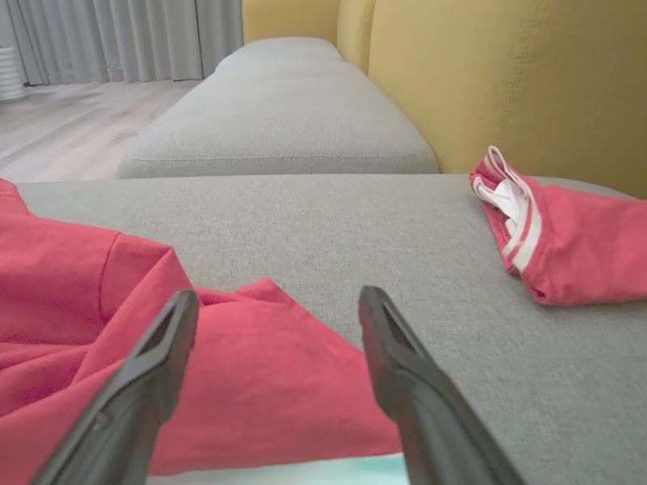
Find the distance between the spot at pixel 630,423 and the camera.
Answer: about 19.8 centimeters
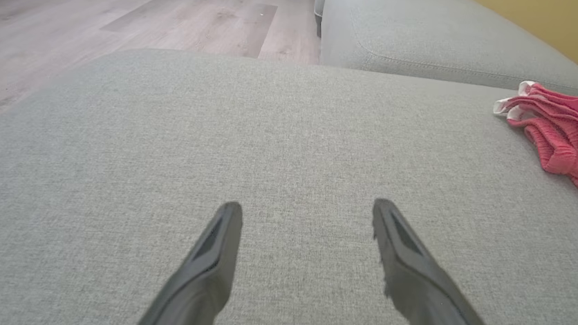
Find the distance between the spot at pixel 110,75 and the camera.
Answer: about 38.7 centimeters
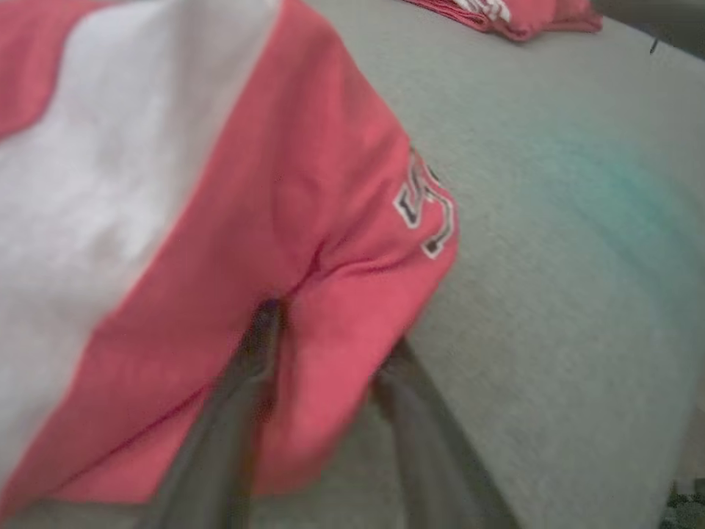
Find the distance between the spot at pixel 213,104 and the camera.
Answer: about 7.1 centimeters
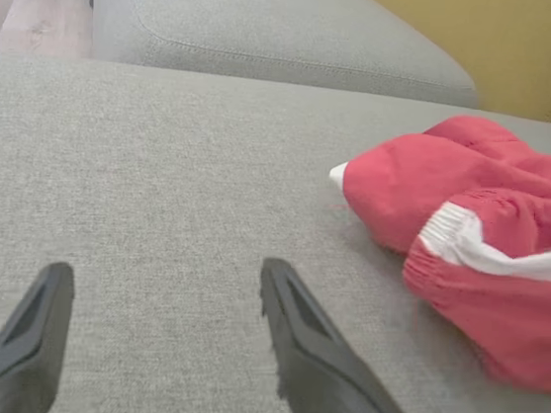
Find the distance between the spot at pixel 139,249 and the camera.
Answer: about 22.0 centimeters
